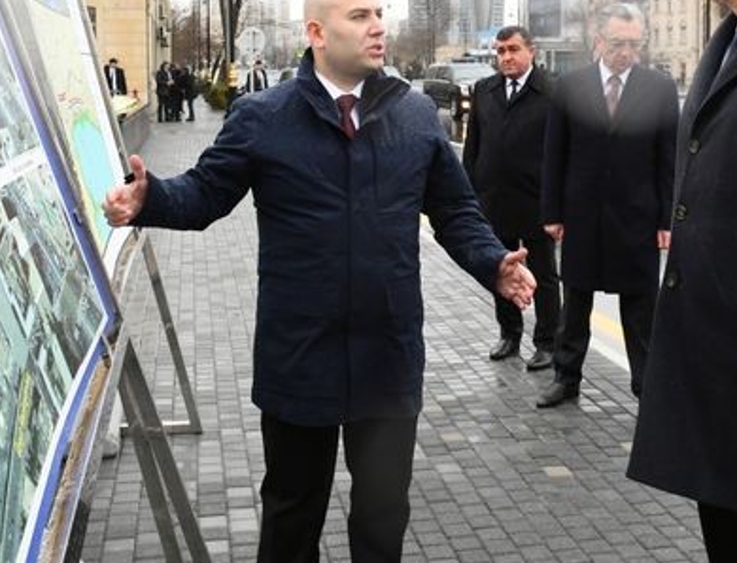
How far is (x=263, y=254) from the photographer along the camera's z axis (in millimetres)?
3391

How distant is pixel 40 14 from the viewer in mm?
3669

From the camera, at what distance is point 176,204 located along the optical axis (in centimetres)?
331

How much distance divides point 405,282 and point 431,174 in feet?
1.41

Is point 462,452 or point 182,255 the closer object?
point 462,452

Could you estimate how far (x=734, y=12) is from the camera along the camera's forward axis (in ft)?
9.07

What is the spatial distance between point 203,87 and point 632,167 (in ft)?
175

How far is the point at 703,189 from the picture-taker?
2678mm

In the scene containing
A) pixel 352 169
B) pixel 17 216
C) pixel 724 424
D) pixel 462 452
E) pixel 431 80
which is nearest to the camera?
pixel 17 216

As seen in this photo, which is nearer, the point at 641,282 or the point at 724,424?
the point at 724,424

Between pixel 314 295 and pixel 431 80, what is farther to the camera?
pixel 431 80

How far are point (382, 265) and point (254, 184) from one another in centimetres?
45

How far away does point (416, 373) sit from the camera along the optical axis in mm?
3356

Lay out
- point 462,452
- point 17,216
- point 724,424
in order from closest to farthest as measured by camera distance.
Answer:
1. point 17,216
2. point 724,424
3. point 462,452

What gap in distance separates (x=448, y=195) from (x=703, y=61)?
0.93 meters

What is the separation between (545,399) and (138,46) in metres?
32.9

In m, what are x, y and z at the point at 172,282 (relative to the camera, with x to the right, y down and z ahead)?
(-1.64, 0.01, 10.13)

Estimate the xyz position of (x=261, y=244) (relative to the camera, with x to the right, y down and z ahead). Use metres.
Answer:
(-0.30, -0.10, 3.42)

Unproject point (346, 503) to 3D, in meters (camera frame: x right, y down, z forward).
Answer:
(-0.09, 0.90, 4.96)

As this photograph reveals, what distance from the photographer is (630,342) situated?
6.19 metres

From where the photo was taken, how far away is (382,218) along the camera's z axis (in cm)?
325

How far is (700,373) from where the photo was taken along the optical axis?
2.75 metres

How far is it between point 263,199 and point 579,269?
316 cm
